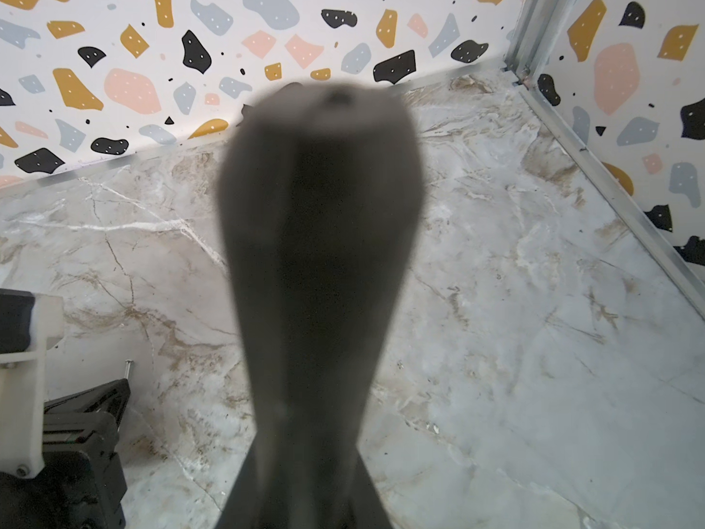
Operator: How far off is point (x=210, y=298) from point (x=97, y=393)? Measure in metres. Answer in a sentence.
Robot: The actual distance between point (x=97, y=393) and point (x=210, y=298) is close to 0.11 m.
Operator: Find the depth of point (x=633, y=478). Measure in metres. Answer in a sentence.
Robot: Measured from the camera, point (x=633, y=478) is 0.24 m away.
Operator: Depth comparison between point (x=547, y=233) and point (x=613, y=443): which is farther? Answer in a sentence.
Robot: Between point (x=547, y=233) and point (x=613, y=443), the one lying at greater depth is point (x=547, y=233).
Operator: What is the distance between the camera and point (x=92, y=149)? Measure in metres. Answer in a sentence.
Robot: Looking through the camera, point (x=92, y=149) is about 0.39 m away.
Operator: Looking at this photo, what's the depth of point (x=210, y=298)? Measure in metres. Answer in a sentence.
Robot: The estimated depth of point (x=210, y=298) from the camera is 0.30 m.
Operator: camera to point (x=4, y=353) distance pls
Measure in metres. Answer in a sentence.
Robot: From where the picture was taken, point (x=4, y=353) is about 0.14 m away.
